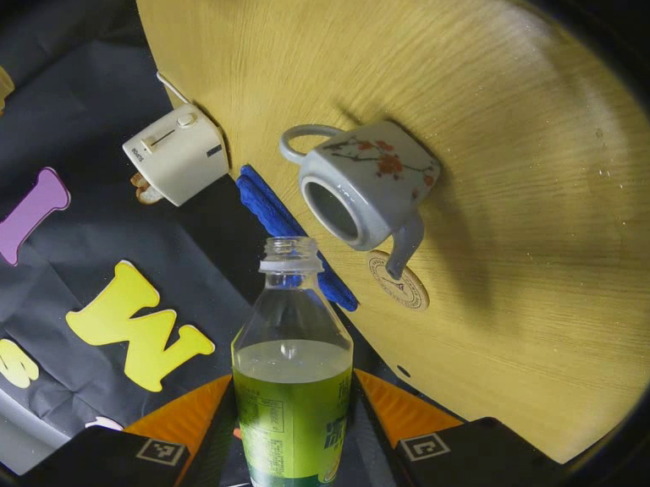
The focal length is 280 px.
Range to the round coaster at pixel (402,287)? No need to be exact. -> 28 cm.
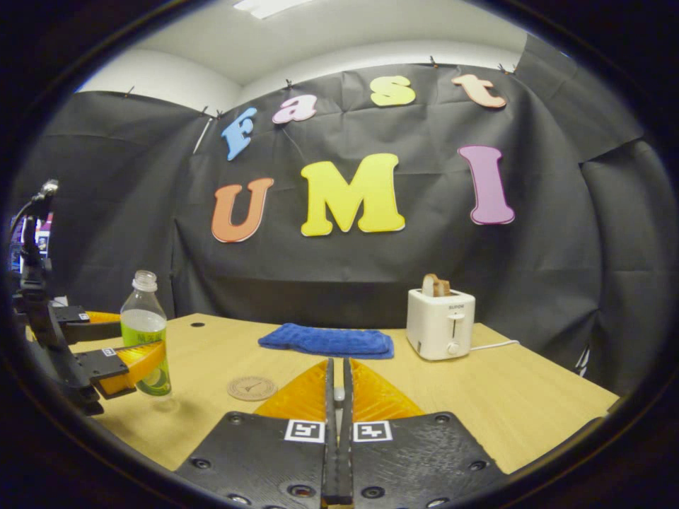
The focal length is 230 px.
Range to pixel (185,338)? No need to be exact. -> 55 cm.
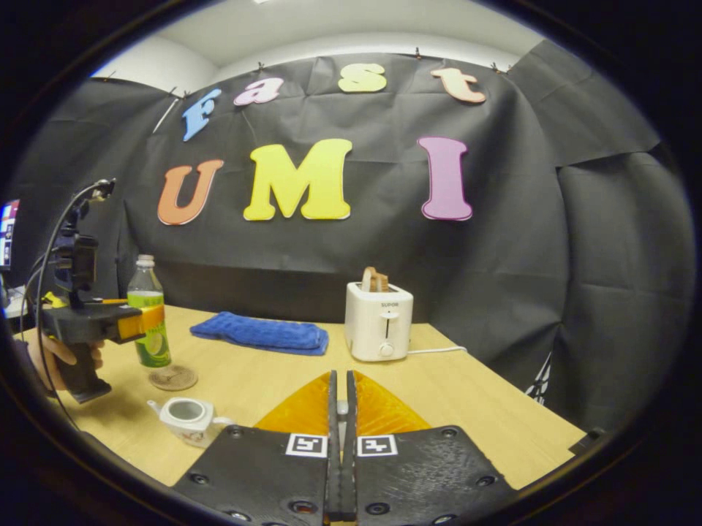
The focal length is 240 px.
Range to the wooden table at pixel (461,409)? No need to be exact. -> 25 cm.
